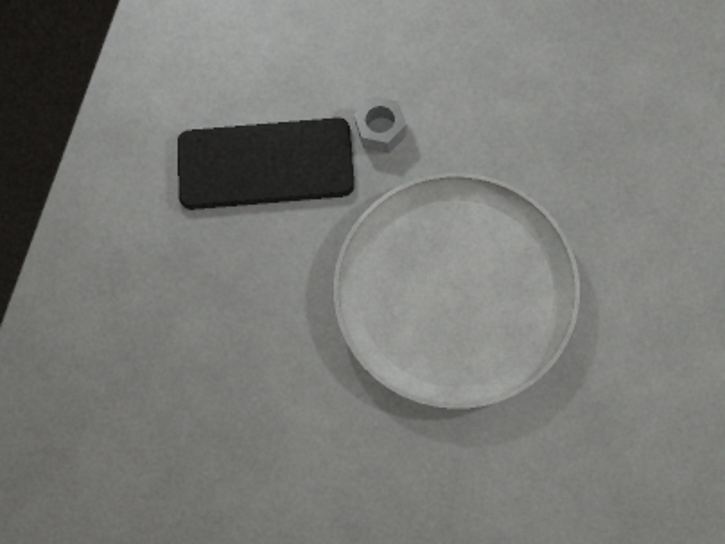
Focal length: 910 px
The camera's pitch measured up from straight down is 19°.
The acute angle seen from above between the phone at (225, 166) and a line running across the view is 4°.
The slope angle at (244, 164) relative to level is 0°.
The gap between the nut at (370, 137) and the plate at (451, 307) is 1.5 in.
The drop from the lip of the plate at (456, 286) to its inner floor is 0.5 in.
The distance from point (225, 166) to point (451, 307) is 8.8 in.
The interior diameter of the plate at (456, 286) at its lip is 7.4 in.
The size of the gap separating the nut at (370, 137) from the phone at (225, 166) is 0.2 in.
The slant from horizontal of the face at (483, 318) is 0°.
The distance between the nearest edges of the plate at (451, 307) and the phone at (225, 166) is 1.0 in.
